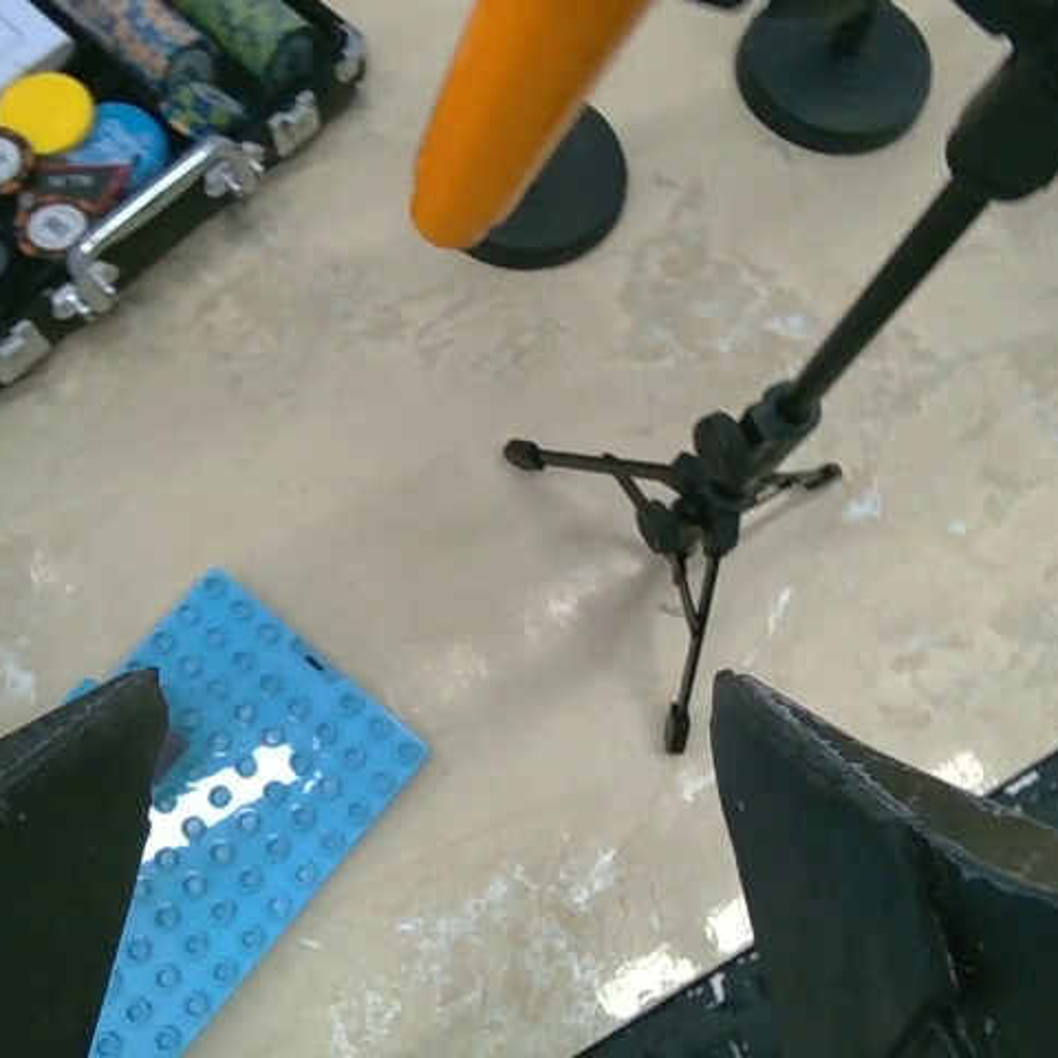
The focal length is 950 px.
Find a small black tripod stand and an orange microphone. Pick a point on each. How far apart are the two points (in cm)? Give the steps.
Small black tripod stand: at (741, 446), depth ≈ 29.3 cm
Orange microphone: at (538, 45), depth ≈ 20.3 cm
Difference across the image ≈ 10.3 cm
Depth difference = 29.3 - 20.3 = 9.0 cm
Straight-line distance = √(difference across the image² + depth difference²) = √(10.3² + 9.0²) = 13.7 cm
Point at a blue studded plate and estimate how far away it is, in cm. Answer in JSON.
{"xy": [298, 761], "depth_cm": 40.2}
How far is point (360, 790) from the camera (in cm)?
40.0
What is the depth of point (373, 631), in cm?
43.9
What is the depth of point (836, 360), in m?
0.257
